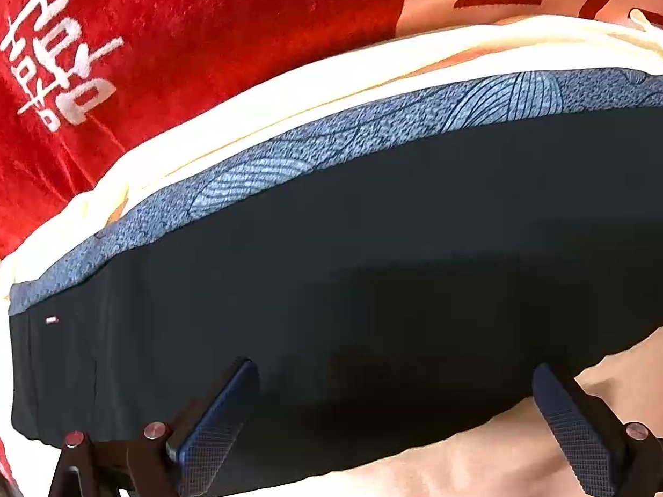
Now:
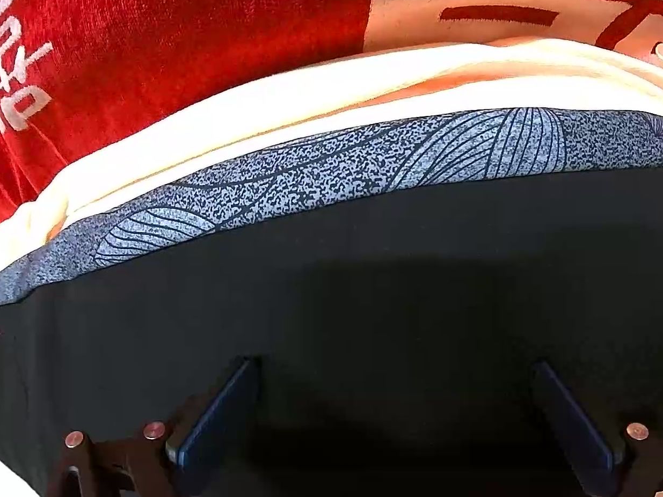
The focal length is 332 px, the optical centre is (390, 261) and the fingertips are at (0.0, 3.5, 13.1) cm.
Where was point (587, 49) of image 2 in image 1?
[571, 21]
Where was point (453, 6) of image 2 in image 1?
out of view
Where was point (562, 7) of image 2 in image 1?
out of view
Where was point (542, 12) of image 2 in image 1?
out of view
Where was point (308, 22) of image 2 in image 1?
[355, 15]
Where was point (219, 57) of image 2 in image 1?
[280, 45]
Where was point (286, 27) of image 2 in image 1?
[337, 20]
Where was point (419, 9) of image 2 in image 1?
[439, 2]
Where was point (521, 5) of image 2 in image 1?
out of view
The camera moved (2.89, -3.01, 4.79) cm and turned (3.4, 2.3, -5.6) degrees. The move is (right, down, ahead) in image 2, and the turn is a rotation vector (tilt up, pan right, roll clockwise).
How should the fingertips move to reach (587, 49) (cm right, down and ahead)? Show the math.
Same point in image 1: (571, 21)
Lens distortion: too large to triangulate
Estimated depth ≈ 16.2 cm
Right of the camera ≈ 13.4 cm
Down from the camera ≈ -14.5 cm
From the fingertips = (right, down, depth) - fingertips = (13.4, -14.5, 16.2) - (0.0, 3.5, 13.1) = (13.4, -18.0, 3.1) cm
If I closed now, would that point be between the fingertips? no
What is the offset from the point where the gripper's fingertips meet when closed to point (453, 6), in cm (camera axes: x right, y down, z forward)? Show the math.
Same point in image 1: out of view, so can't triangulate
Estimated depth ≈ 14.3 cm
Right of the camera ≈ 3.5 cm
Down from the camera ≈ -14.4 cm
From the fingertips = (right, down, depth) - fingertips = (3.5, -14.4, 14.3) - (0.0, 3.5, 13.1) = (3.5, -17.9, 1.2) cm
If I closed now, would that point be between the fingertips? no
